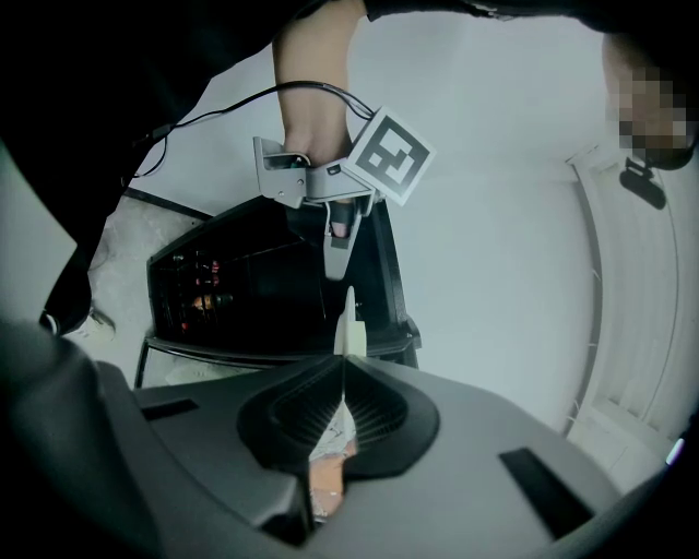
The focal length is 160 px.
How far into the scene is pixel (x=272, y=294), counting from the camera? -> around 67.2 cm
What's the depth of pixel (x=210, y=182) in this frame? -> around 57.8 cm
If I'm looking through this camera, how far away is pixel (x=390, y=206)? -> around 73.4 cm
Is it pixel (x=199, y=320) or pixel (x=265, y=145) that's farther from the camera? -> pixel (x=199, y=320)
If I drew a straight line from pixel (x=272, y=294) to pixel (x=210, y=182), how long would it be? -> around 61.9 cm
